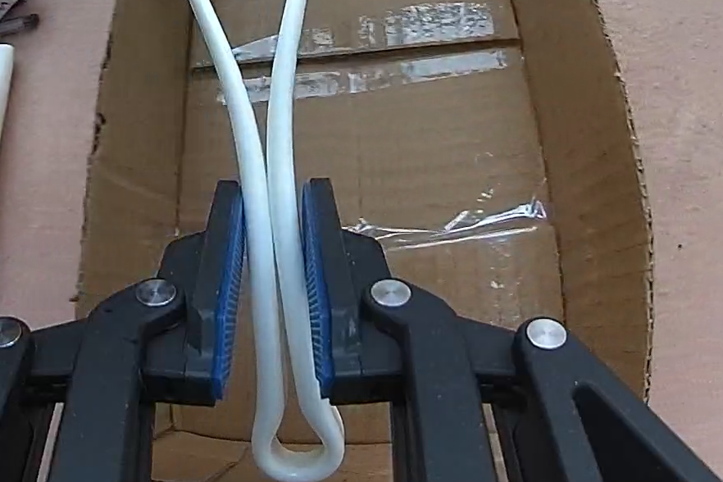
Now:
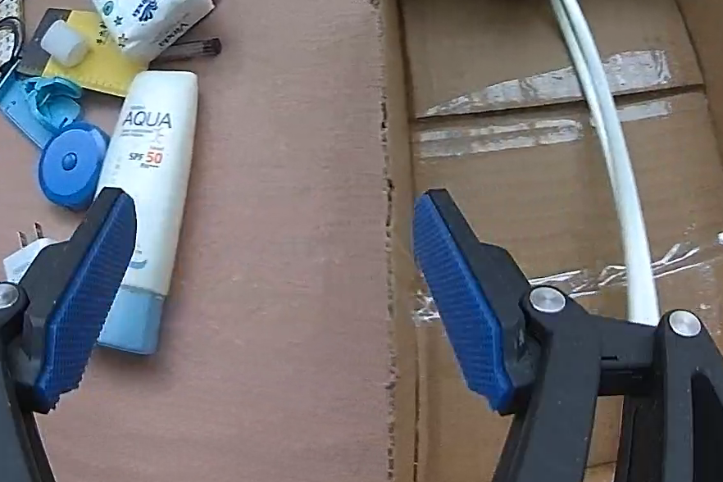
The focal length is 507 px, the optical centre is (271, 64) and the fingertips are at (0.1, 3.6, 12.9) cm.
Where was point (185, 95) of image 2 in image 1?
[0, 65]
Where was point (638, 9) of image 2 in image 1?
out of view
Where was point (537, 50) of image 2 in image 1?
[328, 3]
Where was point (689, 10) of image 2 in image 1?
out of view
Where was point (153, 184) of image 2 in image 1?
out of view
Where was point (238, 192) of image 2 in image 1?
[41, 148]
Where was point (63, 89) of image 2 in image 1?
out of view
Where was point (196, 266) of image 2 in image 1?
[5, 215]
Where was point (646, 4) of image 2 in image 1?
out of view
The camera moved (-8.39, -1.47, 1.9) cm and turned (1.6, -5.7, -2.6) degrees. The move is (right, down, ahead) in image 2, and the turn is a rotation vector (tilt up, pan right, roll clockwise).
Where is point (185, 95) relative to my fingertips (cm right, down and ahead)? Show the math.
Match in image 1: (0, 65)
Lens distortion: too large to triangulate
Depth ≈ 25.3 cm
Right of the camera = (x − centre x) × depth ÷ focal length = (185 − 271) × 25.3 ÷ 507 = -4.3 cm
Down from the camera = (y − centre y) × depth ÷ focal length = (95 − 64) × 25.3 ÷ 507 = 1.5 cm
Offset = (right, down, depth) − fingertips = (-4.3, 1.5, 25.3) − (0.1, 3.6, 12.9) = (-4.4, -2.1, 12.4) cm
If I closed now, would that point be between the fingertips? no
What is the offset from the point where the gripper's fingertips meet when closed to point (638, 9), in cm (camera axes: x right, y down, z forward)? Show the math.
Match in image 1: out of view, so can't triangulate
Depth ≈ 20.9 cm
Right of the camera ≈ 18.8 cm
Down from the camera ≈ -2.8 cm
Offset = (right, down, depth) − fingertips = (18.8, -2.8, 20.9) − (0.1, 3.6, 12.9) = (18.7, -6.4, 8.0) cm
If I closed now, would that point be between the fingertips? no
